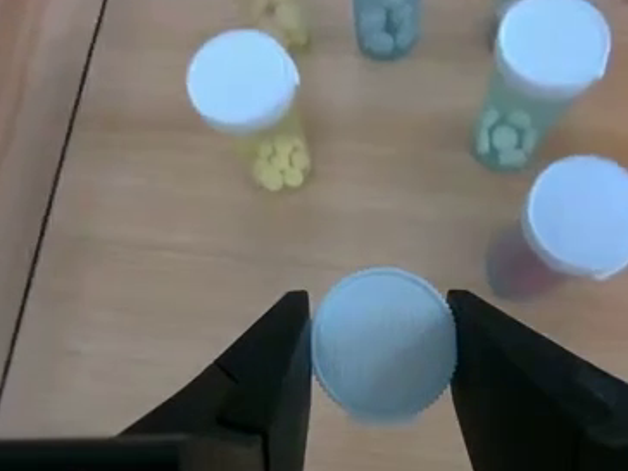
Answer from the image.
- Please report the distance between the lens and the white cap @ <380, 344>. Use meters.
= 0.095
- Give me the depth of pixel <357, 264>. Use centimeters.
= 18.5
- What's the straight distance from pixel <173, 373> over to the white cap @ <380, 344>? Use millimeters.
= 109
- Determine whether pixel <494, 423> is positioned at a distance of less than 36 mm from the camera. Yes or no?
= no
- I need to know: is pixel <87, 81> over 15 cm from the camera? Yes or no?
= yes
